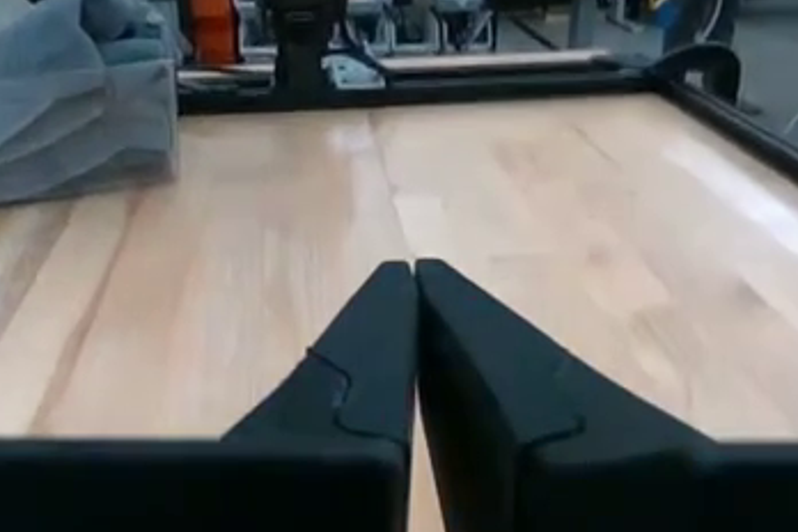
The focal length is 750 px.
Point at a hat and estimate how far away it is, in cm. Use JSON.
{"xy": [44, 67], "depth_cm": 52.7}
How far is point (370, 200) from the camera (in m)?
0.551
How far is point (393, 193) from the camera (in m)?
0.563
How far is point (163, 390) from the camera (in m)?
0.356
